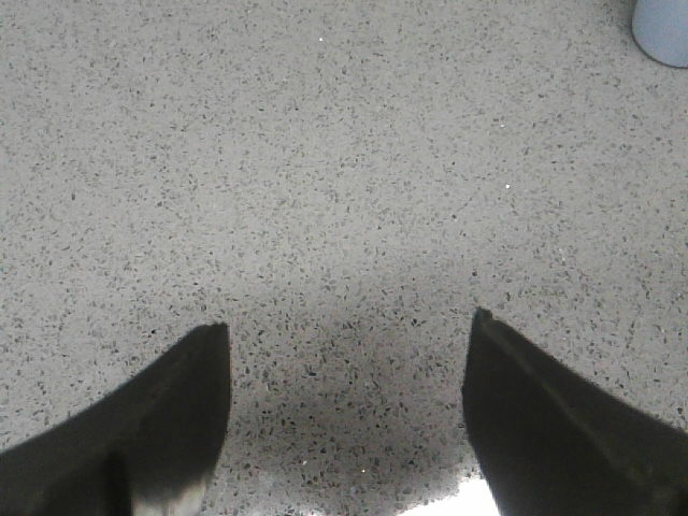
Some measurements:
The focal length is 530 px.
pixel 258,376 depth (from camera): 26.1 centimeters
viewer distance to pixel 81,186: 30.0 centimeters
direct distance pixel 540,99–pixel 391,63: 9.1 centimeters
range to pixel 286,184: 29.8 centimeters
pixel 111,239 distance to camera: 28.8 centimeters
distance from pixel 513,195 to pixel 81,186: 24.2 centimeters
pixel 111,239 ↔ pixel 286,184 distance: 9.9 centimeters
